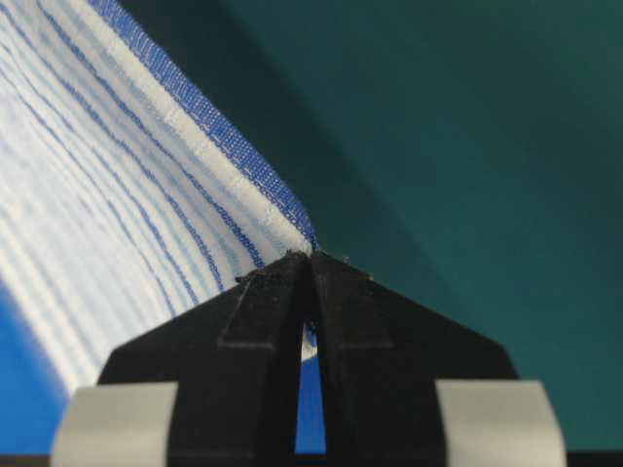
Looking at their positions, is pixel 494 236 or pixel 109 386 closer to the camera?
pixel 109 386

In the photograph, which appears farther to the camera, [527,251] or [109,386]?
[527,251]

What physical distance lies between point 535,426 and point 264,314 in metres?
0.045

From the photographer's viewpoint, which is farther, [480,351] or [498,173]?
[498,173]

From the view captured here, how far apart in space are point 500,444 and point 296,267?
6.7cm

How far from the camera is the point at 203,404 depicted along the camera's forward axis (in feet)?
0.254

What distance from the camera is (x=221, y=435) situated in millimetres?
76

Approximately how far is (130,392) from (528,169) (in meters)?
0.214

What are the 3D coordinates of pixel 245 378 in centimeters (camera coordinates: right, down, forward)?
(-0.8, 1.7, 8.0)

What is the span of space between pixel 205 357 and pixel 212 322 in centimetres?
1.4

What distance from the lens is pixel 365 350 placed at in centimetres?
8.8

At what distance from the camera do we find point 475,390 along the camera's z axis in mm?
78

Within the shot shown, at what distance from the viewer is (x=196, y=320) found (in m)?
0.098

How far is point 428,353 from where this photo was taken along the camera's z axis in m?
0.086

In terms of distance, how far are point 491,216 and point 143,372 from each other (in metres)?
0.208

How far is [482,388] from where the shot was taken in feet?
0.257

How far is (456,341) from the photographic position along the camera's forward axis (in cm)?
9.0

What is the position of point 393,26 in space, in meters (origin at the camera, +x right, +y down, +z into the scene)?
(0.034, -0.084, 0.247)

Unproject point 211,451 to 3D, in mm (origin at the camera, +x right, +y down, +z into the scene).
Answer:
(-11, 25, 75)

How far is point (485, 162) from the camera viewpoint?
0.841ft
